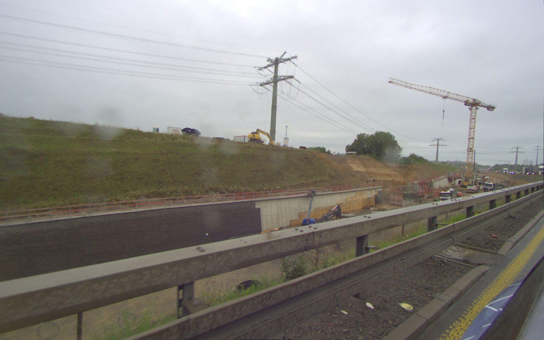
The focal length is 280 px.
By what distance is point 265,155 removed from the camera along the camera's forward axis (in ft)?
215

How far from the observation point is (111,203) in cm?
3696

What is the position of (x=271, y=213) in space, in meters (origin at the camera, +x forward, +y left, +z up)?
(49.98, -0.54, -8.03)

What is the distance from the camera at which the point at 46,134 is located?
45.6 meters

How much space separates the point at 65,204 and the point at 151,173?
12.5 m

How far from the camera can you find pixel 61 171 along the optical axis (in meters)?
38.1

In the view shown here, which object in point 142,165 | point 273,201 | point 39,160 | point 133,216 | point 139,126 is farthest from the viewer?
point 139,126

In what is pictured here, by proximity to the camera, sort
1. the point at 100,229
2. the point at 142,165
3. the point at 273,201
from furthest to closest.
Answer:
the point at 273,201, the point at 142,165, the point at 100,229

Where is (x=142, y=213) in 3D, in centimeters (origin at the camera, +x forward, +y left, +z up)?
(3636, 1633, -582)

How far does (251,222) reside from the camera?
46.6m

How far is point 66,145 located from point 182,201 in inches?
763

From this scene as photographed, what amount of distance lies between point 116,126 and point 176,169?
57.6 feet

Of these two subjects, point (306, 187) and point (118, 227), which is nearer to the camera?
point (118, 227)

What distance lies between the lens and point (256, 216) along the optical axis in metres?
47.4

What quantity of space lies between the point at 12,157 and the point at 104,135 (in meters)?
15.5

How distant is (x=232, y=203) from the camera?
4485 centimetres

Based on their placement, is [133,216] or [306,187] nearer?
[133,216]

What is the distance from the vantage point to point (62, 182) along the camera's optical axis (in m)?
36.7

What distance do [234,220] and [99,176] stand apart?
2031cm

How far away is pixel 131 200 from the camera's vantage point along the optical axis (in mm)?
35560

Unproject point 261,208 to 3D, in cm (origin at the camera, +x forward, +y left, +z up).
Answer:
(4879, 121, -692)

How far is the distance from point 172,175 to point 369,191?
4983 cm

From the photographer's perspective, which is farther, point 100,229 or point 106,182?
point 106,182
